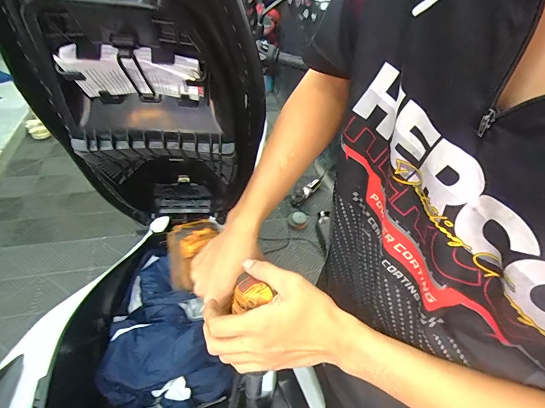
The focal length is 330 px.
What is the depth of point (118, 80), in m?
0.420
